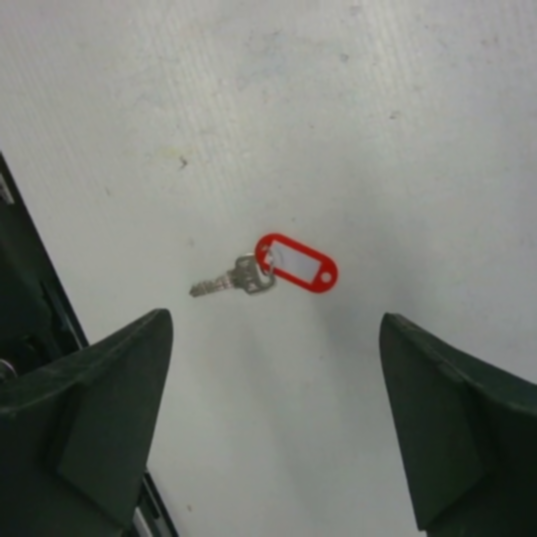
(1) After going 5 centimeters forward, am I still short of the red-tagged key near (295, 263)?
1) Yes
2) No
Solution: 1
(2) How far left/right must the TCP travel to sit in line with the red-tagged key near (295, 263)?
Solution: right 1.0 centimeters
